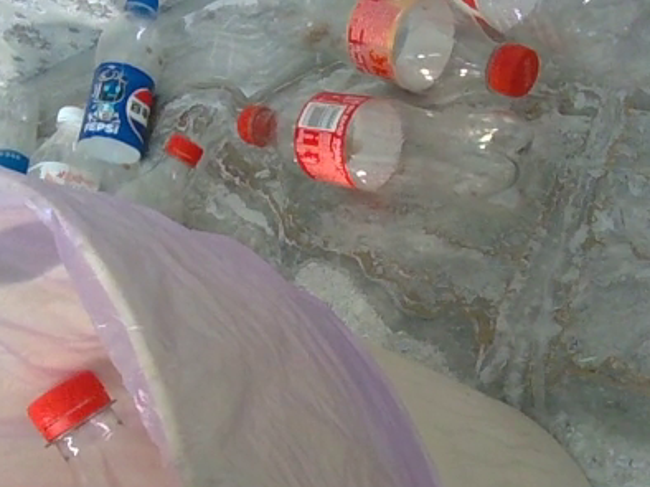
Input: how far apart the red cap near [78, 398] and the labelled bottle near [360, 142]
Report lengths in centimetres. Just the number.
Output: 23.9
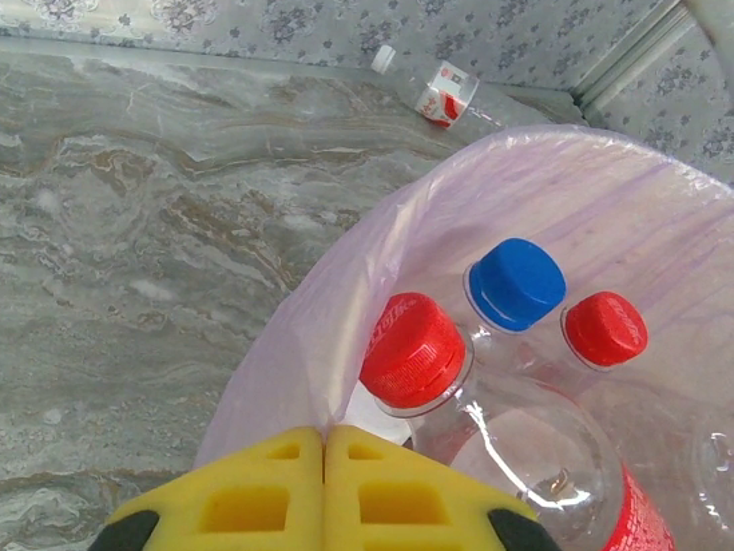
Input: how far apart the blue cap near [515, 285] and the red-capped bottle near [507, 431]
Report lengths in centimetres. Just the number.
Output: 5.0
